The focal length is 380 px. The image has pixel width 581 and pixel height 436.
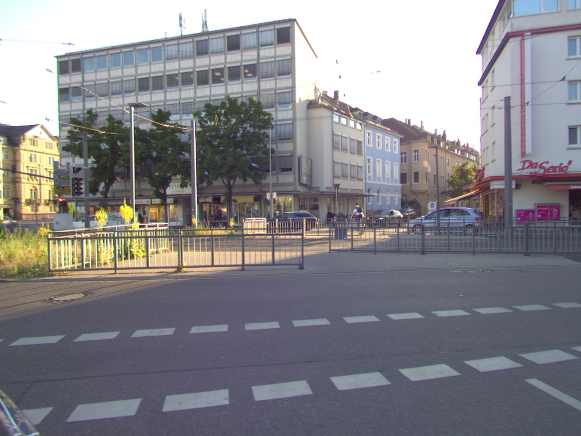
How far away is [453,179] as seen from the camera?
64249mm

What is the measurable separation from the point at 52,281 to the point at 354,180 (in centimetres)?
4117

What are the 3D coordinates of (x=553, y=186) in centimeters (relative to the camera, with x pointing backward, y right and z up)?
(-2213, 1572, 181)

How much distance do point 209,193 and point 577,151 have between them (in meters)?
31.4

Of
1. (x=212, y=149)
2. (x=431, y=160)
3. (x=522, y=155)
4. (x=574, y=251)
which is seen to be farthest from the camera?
(x=431, y=160)

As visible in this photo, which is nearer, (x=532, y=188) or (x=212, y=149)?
(x=532, y=188)

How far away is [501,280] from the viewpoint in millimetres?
7008

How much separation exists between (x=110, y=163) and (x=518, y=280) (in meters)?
36.3

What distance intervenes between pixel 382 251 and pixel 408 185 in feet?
184

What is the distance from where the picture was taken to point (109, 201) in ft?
136

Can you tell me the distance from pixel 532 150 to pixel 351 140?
23.0 metres

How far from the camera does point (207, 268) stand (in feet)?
28.6

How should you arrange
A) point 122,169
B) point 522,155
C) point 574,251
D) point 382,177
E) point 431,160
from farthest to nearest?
1. point 431,160
2. point 382,177
3. point 122,169
4. point 522,155
5. point 574,251

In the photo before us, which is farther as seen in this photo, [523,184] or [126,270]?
[523,184]

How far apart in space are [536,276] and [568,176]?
19800 mm

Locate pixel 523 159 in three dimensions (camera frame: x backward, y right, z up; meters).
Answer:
(-24.82, 15.56, 3.80)

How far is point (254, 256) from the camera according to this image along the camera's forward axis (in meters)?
10.8

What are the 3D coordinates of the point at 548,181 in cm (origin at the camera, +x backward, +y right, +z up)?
(-2366, 1645, 225)

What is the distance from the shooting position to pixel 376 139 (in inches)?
2038

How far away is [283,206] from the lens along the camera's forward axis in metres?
37.9

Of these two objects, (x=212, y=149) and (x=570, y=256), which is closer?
(x=570, y=256)

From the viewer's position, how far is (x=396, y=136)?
180ft

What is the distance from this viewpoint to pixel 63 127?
4505cm
